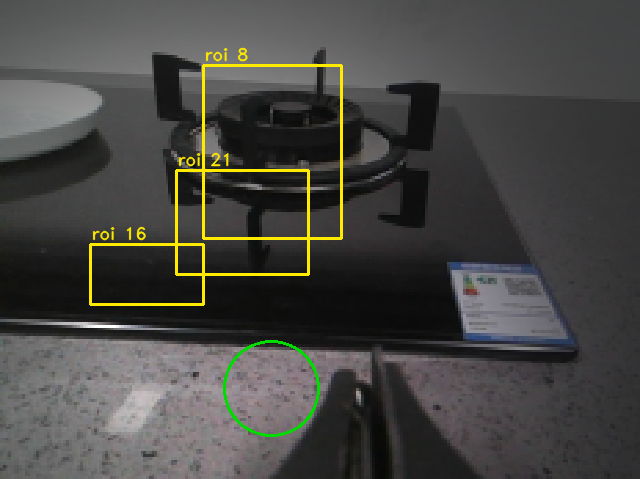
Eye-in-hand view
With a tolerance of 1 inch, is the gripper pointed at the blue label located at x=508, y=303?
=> no
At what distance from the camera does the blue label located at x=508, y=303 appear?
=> about 10.1 inches
